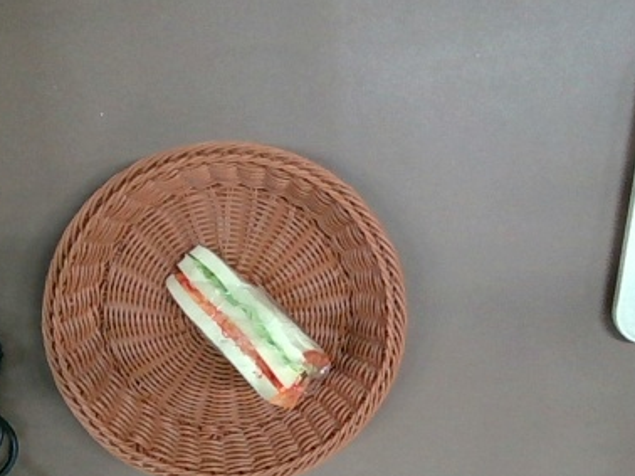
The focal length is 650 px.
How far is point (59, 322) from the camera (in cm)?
52.3
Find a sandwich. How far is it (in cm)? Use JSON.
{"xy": [244, 327], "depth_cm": 48.5}
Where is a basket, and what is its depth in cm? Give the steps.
Pixel: (111, 389)
Opposite edges: (42, 316), (405, 316)
Size in the image = 405 - 42 = 363 px
Real size ≈ 29.2 cm
Depth = focal length · real size / size in the image = 650 · 29.2 / 363 = 52.3 cm
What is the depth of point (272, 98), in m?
0.54
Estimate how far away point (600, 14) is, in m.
0.54
